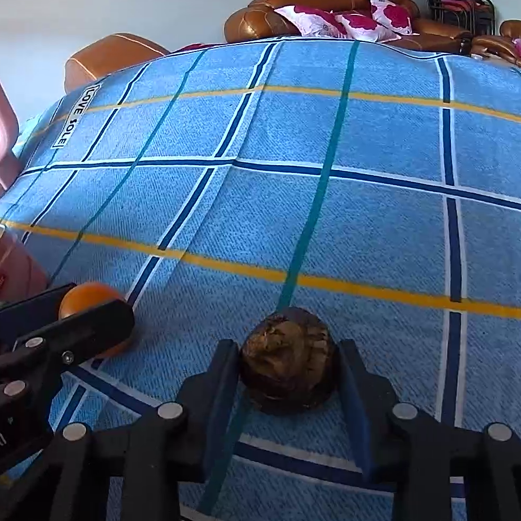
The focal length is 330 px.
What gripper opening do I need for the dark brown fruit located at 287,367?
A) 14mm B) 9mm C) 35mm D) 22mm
C
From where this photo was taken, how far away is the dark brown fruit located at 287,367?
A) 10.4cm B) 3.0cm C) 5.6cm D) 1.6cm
A
